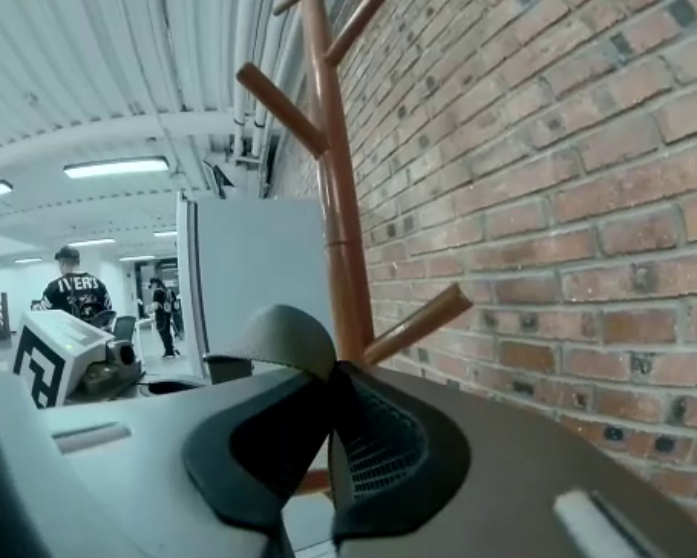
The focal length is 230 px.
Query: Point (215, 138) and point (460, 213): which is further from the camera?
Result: Point (215, 138).
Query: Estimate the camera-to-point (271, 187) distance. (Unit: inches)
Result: 104.7 inches.
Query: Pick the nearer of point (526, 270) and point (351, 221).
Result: Point (351, 221).
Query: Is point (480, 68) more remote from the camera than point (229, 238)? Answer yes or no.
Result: No.
